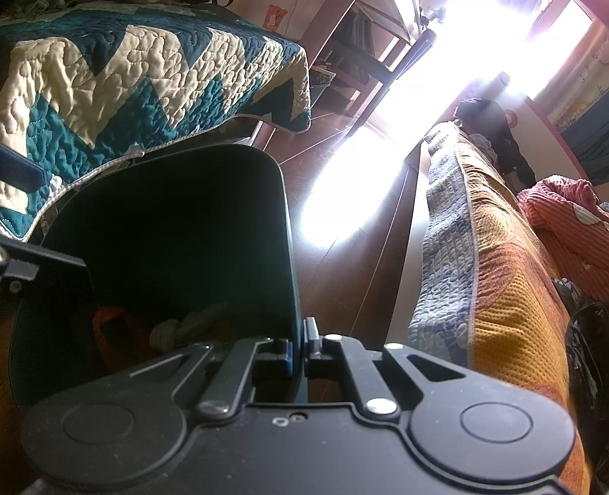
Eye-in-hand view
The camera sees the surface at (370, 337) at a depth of 23.9 in.
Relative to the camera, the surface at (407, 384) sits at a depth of 2.6 in.
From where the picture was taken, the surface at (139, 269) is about 9.7 in away.
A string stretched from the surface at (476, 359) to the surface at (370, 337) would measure 16.5 in.
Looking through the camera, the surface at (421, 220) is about 25.0 in away.
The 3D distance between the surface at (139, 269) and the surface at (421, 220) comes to 23.8 in.
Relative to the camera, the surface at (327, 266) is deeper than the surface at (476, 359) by 20.1 in.
